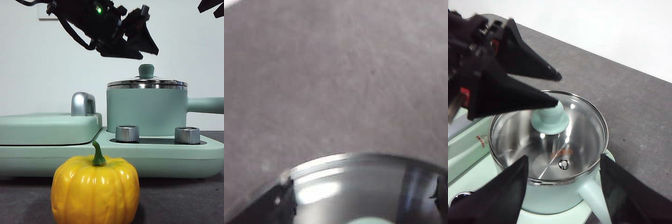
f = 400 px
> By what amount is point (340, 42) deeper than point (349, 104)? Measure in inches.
about 3.8 in
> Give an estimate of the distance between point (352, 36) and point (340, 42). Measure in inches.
about 0.9 in
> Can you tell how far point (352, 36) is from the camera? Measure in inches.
about 22.9 in
